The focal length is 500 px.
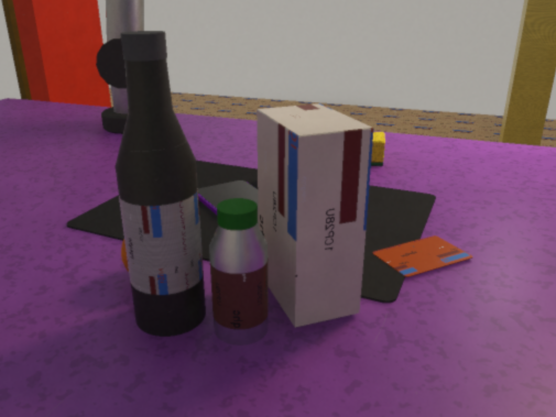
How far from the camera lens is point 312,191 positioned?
1.197 ft

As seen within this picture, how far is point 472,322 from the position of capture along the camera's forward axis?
422 millimetres

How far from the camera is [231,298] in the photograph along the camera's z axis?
0.375 meters

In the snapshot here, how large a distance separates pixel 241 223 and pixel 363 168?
99mm

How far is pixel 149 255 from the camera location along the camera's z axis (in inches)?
14.60

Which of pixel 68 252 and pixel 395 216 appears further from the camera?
pixel 395 216

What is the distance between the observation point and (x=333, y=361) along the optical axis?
0.377 meters

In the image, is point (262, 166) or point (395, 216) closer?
point (262, 166)

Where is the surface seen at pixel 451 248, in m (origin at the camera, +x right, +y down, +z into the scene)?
(0.181, 0.041, 0.533)

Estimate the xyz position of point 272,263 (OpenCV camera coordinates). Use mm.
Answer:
(-5, 48, 441)

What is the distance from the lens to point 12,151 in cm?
86.1

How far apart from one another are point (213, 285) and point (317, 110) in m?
0.165

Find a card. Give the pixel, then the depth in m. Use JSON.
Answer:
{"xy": [422, 255], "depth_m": 0.518}

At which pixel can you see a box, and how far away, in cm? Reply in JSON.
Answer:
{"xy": [314, 208], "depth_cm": 37.1}

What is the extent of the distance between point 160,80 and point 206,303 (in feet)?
0.665

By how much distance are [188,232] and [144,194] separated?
0.154ft

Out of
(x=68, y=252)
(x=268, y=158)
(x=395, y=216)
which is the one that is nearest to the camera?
(x=268, y=158)

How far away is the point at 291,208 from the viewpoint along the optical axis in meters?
0.377

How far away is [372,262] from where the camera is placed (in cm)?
50.7

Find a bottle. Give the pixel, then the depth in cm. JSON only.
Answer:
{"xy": [239, 274], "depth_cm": 36.6}
